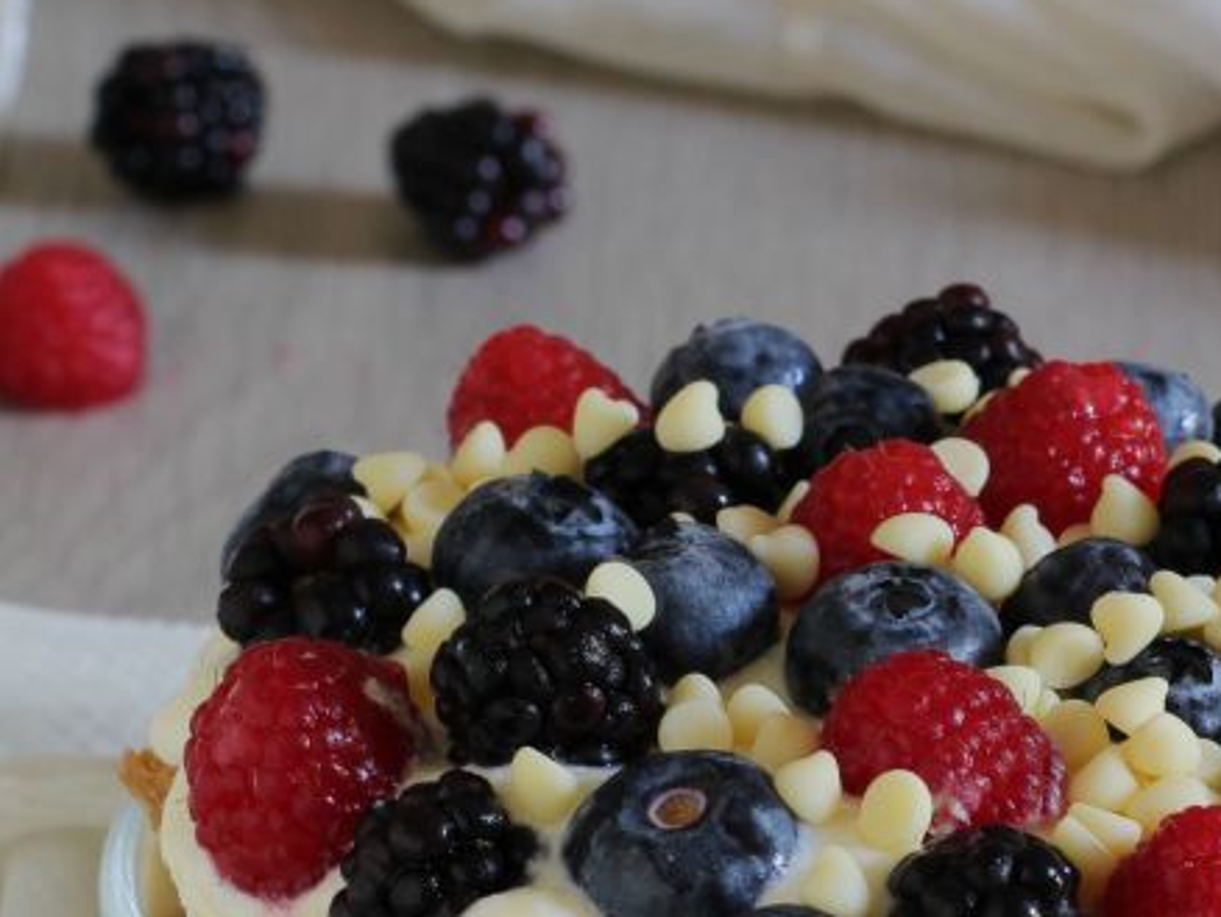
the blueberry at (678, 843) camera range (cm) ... 49.2
